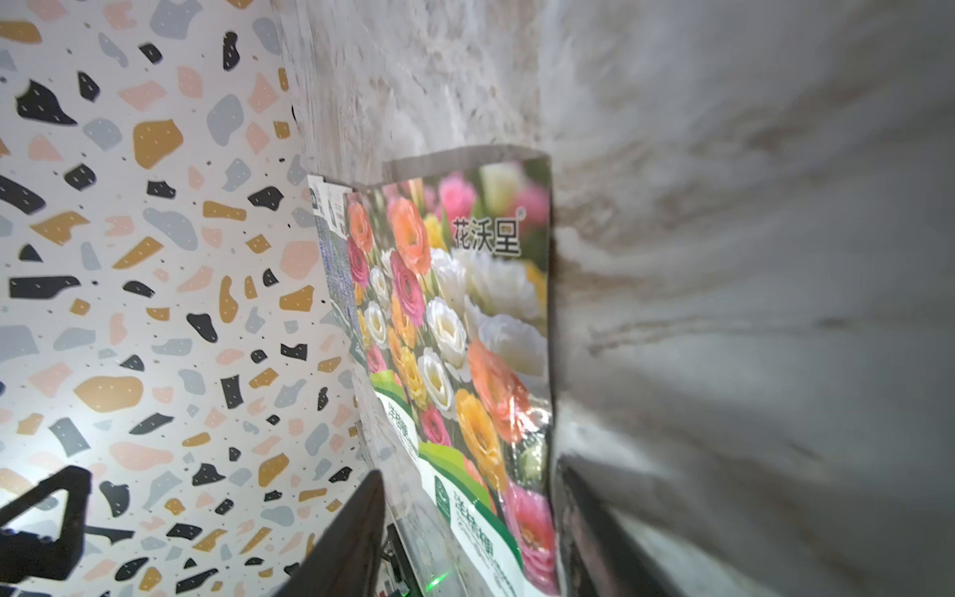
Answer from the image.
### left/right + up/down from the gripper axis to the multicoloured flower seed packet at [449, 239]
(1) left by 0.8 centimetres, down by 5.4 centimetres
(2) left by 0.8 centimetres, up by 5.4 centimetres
(2)

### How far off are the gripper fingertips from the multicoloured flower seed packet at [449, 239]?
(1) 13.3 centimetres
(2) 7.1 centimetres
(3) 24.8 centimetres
(2)

